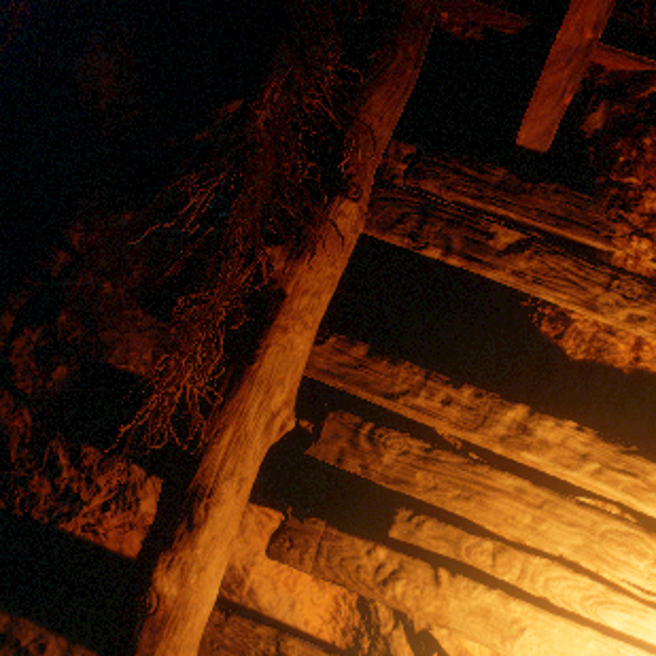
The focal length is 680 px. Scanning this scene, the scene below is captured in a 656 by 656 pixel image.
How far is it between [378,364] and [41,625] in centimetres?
226

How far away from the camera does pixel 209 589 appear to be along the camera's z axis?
9.60 ft

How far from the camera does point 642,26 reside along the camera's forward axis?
8.62ft

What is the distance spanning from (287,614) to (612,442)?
196 centimetres

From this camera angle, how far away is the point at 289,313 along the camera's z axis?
9.14ft

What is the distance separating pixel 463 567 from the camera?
11.0 ft

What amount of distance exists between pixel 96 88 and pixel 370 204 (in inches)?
60.5

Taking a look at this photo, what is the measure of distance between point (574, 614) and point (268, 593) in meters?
1.55

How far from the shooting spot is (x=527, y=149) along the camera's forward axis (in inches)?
117

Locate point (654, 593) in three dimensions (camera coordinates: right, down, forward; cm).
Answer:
(152, 122, 311)

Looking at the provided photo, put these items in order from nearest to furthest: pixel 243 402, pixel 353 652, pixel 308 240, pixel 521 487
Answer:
1. pixel 308 240
2. pixel 243 402
3. pixel 521 487
4. pixel 353 652

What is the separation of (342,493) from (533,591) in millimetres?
1055

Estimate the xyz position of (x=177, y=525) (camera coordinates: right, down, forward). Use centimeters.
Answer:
(-58, 77, 280)

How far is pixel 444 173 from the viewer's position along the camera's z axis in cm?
300

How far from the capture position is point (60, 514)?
3.69 m

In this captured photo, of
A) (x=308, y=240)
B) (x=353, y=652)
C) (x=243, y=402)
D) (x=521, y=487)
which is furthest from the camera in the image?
(x=353, y=652)

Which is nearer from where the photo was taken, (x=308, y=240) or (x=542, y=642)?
(x=308, y=240)

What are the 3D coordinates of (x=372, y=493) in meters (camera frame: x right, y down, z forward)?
(0.24, 0.84, 3.52)

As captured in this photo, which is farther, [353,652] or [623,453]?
[353,652]

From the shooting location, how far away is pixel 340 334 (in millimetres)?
3072

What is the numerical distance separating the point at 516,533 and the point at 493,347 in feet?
2.76

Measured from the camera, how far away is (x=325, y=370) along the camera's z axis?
307 cm

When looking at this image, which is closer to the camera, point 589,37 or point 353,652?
point 589,37
